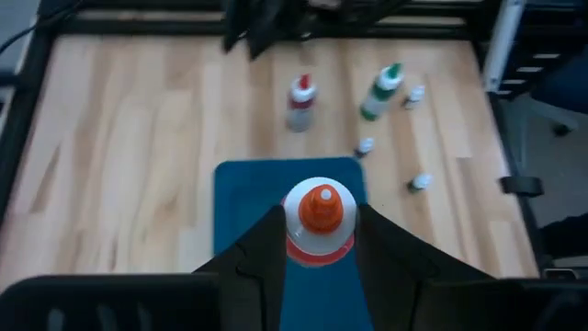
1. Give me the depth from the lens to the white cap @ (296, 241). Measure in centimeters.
10.4 cm
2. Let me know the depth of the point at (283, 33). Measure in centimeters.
33.1 cm
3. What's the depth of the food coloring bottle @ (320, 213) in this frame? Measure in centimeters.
9.8 cm
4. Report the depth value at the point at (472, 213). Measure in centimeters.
43.7 cm
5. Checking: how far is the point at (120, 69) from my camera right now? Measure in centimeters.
48.5 cm
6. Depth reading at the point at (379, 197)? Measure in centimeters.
43.7 cm
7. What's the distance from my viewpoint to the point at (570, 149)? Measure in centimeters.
137.4 cm
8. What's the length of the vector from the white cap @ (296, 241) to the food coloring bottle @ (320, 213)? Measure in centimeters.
1.4 cm
